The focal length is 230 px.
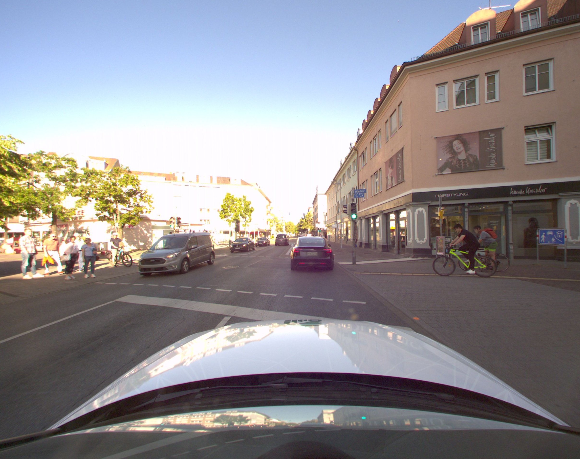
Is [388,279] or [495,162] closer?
[388,279]

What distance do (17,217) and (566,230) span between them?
977 inches

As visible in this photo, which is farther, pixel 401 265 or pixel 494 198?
pixel 494 198

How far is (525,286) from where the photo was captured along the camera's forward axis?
585 cm

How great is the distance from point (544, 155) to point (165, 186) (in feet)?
232

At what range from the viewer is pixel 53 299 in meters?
7.00

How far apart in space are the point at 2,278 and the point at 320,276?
43.4 feet

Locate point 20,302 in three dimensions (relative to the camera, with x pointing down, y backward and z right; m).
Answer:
(2.02, -6.82, -7.54)

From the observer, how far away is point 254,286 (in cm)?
719

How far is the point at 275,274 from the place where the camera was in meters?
9.21

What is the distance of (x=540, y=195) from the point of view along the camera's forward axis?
431 inches

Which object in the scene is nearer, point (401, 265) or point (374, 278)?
point (374, 278)

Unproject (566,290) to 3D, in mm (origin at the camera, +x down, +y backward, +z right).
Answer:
(1462, -5337, 6725)

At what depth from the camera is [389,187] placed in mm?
16477

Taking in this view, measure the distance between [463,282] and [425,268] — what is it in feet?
9.28

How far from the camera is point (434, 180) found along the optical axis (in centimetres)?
1281

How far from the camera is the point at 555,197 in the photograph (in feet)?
35.6

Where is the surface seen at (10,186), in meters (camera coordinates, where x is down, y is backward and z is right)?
(-1.52, -8.72, -9.97)

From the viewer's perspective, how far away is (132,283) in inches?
345

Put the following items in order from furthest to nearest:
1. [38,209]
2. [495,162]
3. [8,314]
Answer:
[38,209] → [495,162] → [8,314]

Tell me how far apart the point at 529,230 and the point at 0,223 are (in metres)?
23.7

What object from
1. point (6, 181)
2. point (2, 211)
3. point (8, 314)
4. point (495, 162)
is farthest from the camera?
point (495, 162)

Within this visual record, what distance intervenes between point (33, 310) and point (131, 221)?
58.2ft
